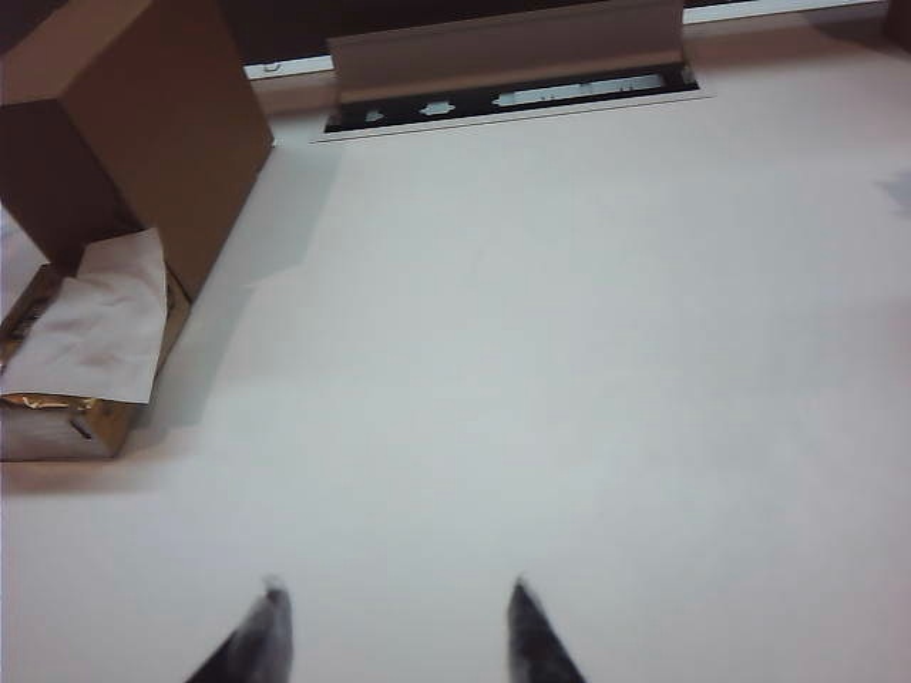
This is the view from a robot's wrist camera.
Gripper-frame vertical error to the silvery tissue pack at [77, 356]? Down by 5.5 inches.
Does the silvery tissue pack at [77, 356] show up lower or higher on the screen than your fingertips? Higher.
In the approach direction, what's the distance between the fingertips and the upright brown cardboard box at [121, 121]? Around 15.1 inches.
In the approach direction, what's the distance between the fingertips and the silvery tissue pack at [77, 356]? Around 10.8 inches.
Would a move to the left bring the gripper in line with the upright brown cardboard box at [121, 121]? Yes.
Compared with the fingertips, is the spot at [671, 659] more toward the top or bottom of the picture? Bottom.
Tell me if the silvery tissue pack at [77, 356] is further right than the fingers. No.
